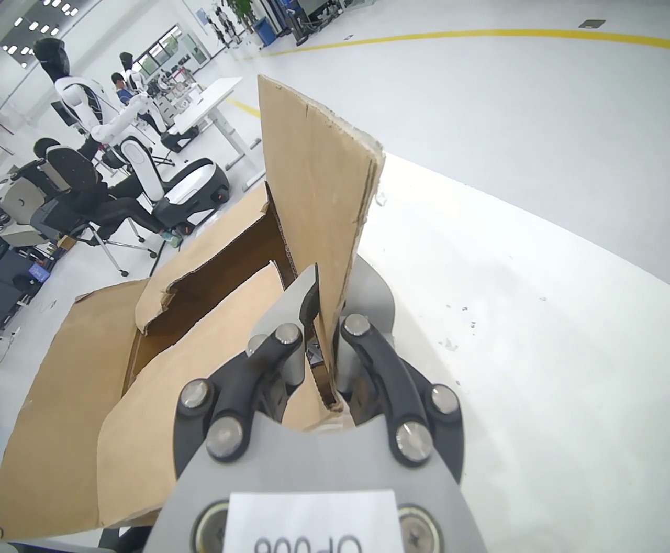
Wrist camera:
Input: In this picture, how far from the camera is the point at (x=488, y=23)? (in m) Digits only.
Output: 1.75
Input: Estimate how far from the lens the point at (x=576, y=427) is. (in m) Digits only.
Output: 0.19
Input: how about the point at (x=79, y=79), is it farther than 3 m from the camera
(Y/N)
Output: N
Input: Which has the lower depth value, the point at (x=467, y=65) or the point at (x=196, y=39)?
Output: point at (x=467, y=65)
